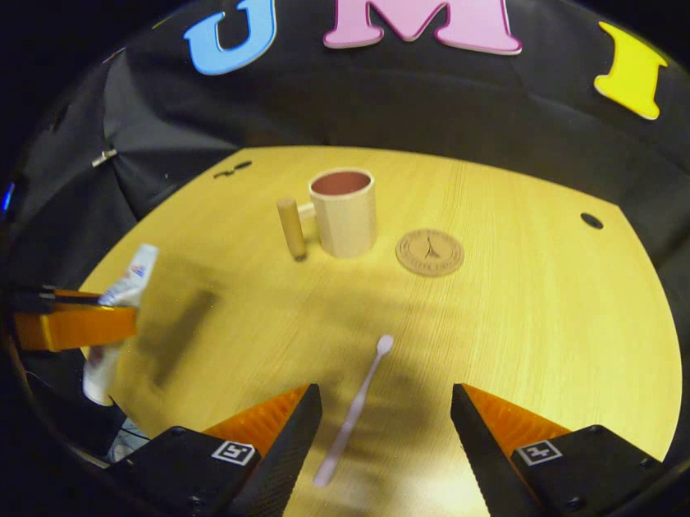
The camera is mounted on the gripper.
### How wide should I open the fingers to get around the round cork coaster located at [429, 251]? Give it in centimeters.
8.9cm.

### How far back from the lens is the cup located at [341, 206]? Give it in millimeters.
274mm.

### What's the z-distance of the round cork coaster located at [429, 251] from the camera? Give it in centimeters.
33.8cm.

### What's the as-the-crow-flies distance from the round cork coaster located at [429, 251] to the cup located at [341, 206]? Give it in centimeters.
13.4cm.

